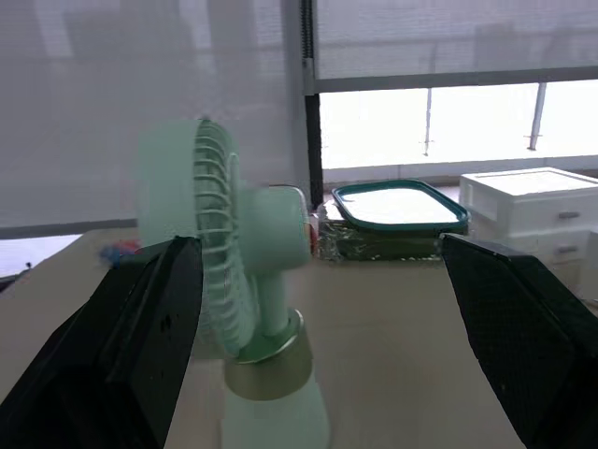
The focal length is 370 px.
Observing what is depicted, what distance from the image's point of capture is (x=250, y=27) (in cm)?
75.2

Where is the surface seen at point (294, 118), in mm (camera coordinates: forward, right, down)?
(814, -10, -233)

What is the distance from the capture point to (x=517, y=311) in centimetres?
7.0

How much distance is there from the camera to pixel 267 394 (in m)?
0.227

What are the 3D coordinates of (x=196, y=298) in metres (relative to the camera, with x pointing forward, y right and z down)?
(0.095, -0.027, 0.019)

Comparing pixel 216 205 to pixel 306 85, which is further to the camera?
pixel 306 85

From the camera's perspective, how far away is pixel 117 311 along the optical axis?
0.202 ft

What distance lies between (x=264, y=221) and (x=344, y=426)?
0.174 m

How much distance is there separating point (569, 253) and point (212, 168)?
53.6 centimetres

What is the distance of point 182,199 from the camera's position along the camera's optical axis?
13.9 cm

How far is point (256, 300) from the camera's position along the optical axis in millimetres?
221

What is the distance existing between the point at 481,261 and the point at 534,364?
0.95 inches

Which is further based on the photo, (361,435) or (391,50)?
(391,50)

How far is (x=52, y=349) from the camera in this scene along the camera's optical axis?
0.057 meters

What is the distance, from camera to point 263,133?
81.6 cm

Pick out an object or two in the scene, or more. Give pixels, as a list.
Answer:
- fan (249,280)

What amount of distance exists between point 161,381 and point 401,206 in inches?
21.07

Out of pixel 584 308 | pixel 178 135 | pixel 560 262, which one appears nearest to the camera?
pixel 584 308
